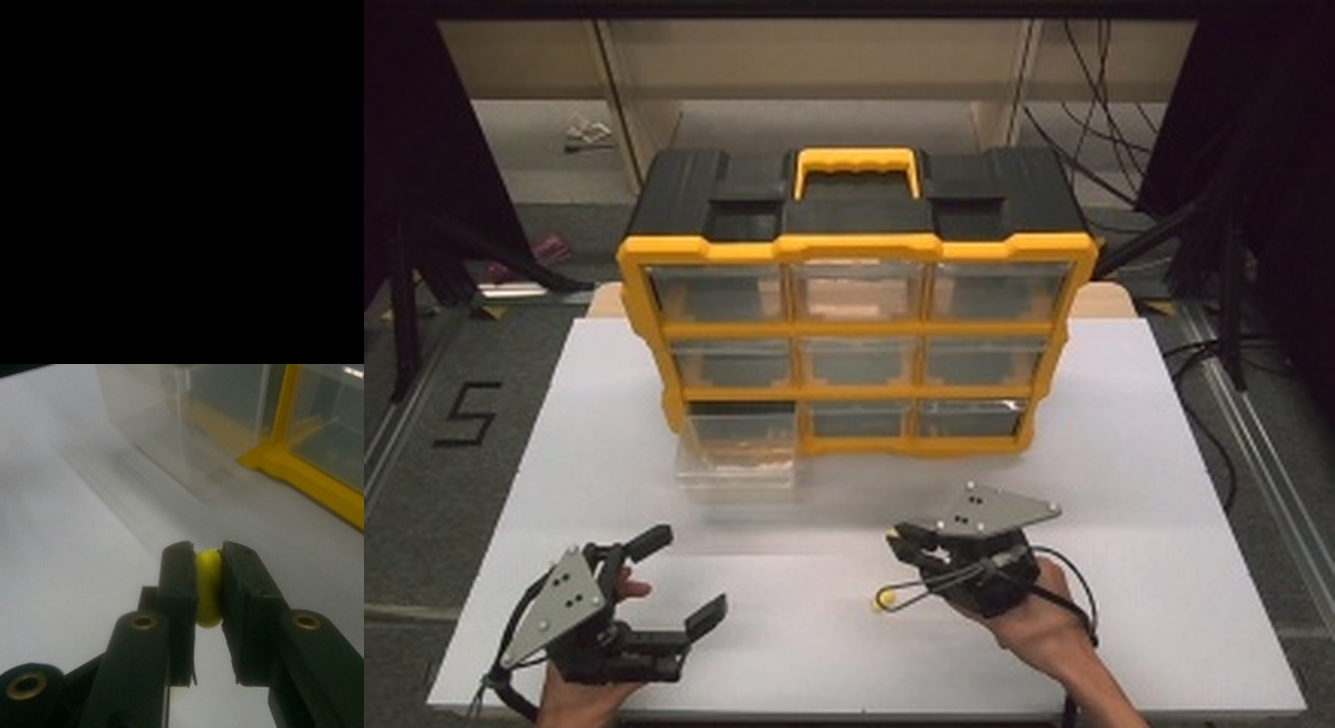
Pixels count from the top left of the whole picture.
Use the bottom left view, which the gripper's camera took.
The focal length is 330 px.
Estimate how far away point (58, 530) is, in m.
0.242
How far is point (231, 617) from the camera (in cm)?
8.6
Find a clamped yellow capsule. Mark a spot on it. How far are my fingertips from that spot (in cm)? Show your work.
Where the fingertips would meet: at (202, 571), depth ≈ 11.2 cm
Clamped yellow capsule: at (208, 587), depth ≈ 9.4 cm
Forward = object depth - fingertip depth = 9.4 - 11.2 = -1.8 cm
Right of the fingertips ≈ 0.0 cm
Down from the fingertips ≈ 0.3 cm
Distance = √(forward² + right² + down²) = √((-1.8)² + 0.0² + 0.3²) = 1.8 cm
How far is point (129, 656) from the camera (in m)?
0.059
